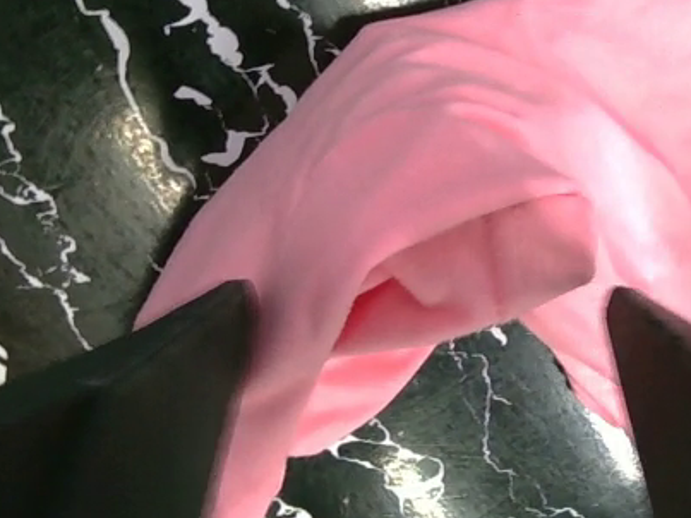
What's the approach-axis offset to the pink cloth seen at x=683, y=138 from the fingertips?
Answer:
Measured along the approach axis, the fingertips are short of the pink cloth by 10.6 cm.
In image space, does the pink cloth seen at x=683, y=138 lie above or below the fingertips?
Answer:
In the image, the pink cloth seen at x=683, y=138 is above the fingertips.
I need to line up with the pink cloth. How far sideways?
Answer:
In the left-right direction, the pink cloth is displaced from the claw by 9.6 cm to the right.
